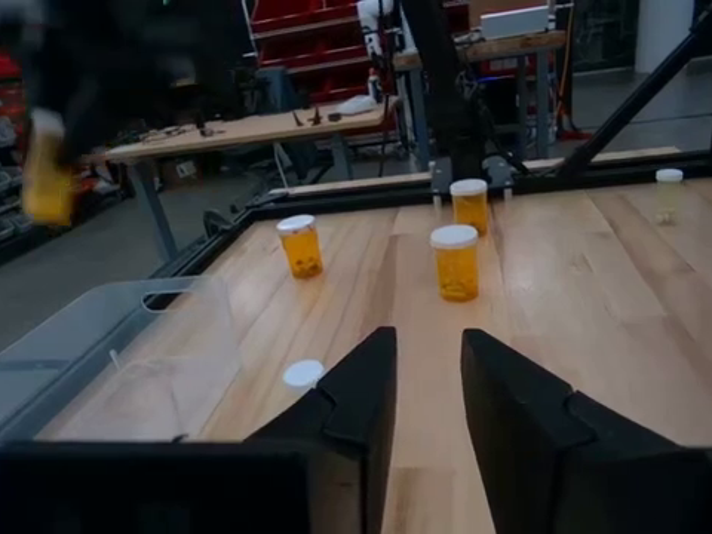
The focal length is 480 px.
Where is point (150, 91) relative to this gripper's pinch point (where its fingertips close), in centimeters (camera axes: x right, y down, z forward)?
(-14.5, -12.9, 19.8)

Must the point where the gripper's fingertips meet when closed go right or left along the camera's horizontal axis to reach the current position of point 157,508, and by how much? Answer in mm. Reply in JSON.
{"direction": "left", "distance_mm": 33}

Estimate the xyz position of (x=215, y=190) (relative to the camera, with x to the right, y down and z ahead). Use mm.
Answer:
(-1118, -615, 3965)

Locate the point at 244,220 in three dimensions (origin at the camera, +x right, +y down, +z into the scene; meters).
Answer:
(-0.179, -0.075, 0.792)

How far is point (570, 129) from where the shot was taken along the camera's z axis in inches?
134.66

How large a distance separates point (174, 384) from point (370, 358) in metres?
0.382

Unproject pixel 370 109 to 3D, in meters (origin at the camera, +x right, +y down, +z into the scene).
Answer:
(0.069, -0.733, 2.237)

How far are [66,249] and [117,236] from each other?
1.231ft

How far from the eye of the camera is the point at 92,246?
143.61 inches

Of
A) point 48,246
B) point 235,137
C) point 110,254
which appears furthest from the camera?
point 48,246

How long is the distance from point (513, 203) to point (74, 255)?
11.863 ft

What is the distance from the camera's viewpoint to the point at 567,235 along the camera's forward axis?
1.861ft

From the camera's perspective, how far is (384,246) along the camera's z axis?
2.060ft

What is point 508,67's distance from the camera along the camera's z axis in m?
2.633

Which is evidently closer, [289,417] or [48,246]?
[289,417]

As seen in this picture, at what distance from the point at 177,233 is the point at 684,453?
3.301 meters

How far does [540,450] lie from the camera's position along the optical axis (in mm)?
63

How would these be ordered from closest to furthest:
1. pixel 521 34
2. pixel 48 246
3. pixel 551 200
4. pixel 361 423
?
pixel 361 423, pixel 551 200, pixel 521 34, pixel 48 246

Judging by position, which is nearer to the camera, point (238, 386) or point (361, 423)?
point (361, 423)

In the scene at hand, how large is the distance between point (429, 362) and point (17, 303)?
3.272m

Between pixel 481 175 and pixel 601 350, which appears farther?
pixel 481 175

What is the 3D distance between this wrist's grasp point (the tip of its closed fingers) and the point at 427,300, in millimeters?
381

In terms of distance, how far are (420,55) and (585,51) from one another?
190.92 inches

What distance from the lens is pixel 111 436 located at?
379 millimetres

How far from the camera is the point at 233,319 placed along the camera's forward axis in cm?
52.0

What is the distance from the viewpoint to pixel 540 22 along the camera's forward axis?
196.7 cm

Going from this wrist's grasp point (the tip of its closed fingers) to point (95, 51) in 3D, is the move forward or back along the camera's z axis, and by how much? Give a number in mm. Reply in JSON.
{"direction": "forward", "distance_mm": 185}
